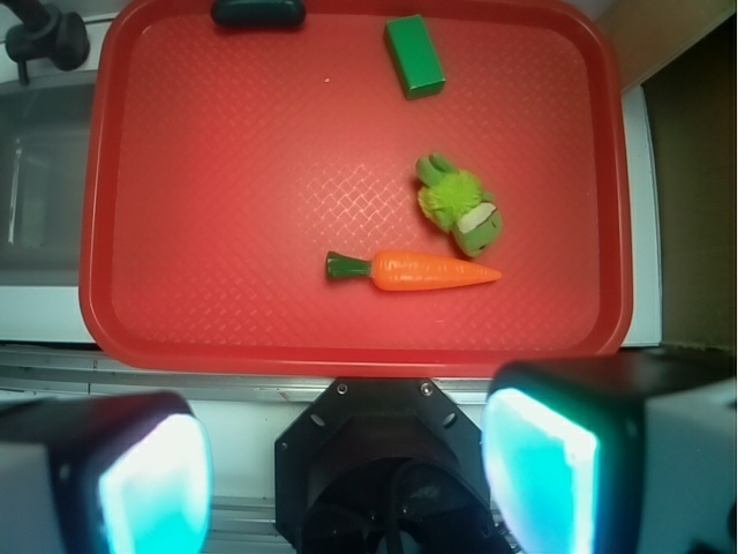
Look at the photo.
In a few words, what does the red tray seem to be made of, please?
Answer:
Textured plastic
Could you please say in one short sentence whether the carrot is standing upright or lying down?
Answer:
The carrot is lying down.
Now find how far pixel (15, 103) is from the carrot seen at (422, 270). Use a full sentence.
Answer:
The direct distance between the carrot seen at (422, 270) and pixel (15, 103) works out to 36.2 cm.
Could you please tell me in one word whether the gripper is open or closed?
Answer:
Open
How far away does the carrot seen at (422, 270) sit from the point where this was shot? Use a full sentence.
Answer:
In camera coordinates, the carrot seen at (422, 270) has a depth of 26.1 cm.
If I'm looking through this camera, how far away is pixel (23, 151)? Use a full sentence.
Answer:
From the viewpoint of this photo, pixel (23, 151) is 28.6 cm away.
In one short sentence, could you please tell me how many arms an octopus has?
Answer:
An octopus has eight arms.
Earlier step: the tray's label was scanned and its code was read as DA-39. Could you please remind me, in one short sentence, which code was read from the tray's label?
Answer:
The code read from the tray's label was DA-39.
